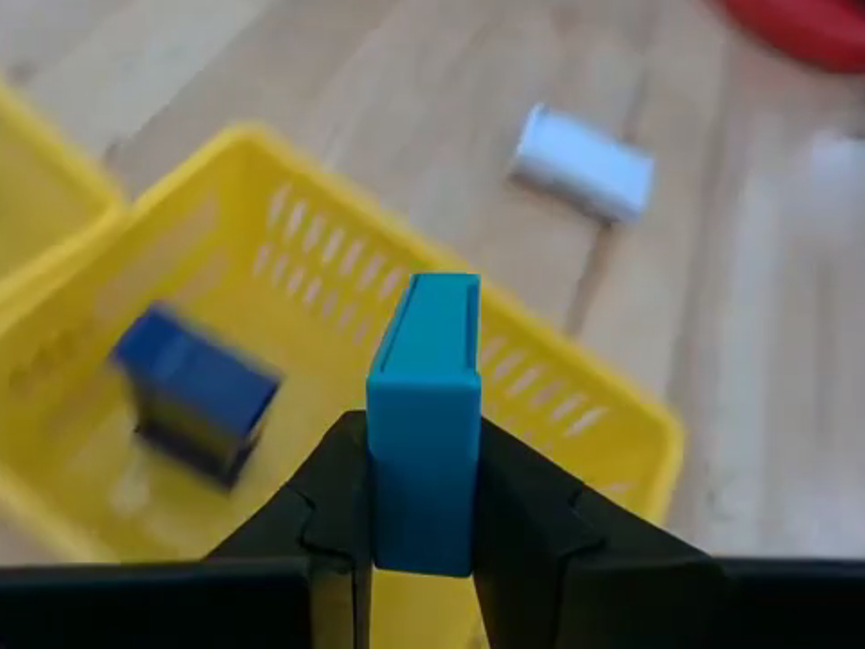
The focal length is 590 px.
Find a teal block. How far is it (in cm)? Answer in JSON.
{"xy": [426, 415], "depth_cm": 8.1}
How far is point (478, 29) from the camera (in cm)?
31.5
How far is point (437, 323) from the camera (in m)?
0.096
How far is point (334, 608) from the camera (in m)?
0.045
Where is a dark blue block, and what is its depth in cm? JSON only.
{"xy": [193, 390], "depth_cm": 12.8}
